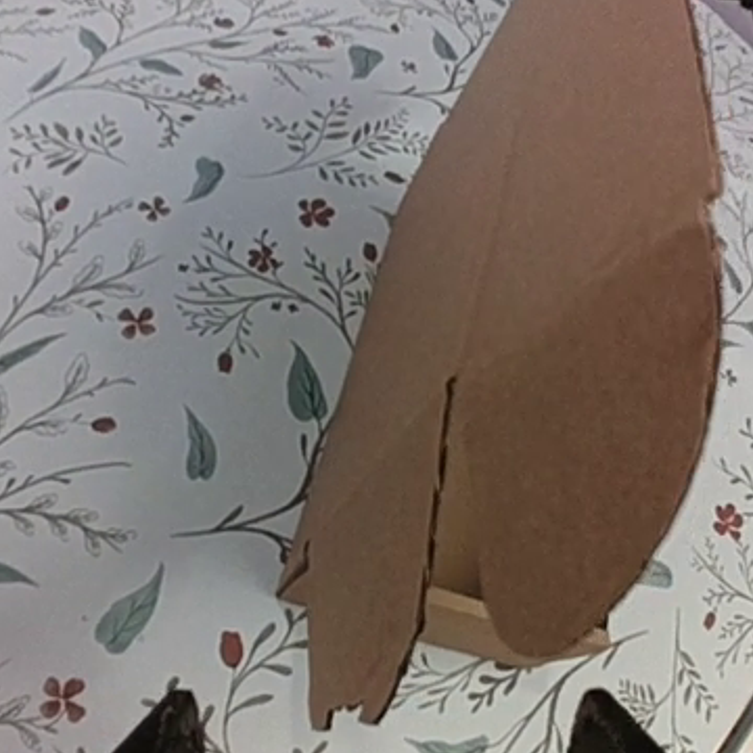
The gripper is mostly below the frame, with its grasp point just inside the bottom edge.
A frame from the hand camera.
[request] Relative to the gripper's current aim, how far over and up or down is the cardboard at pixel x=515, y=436? [centimetres]
[reply] right: 1.5 / up: 4.5
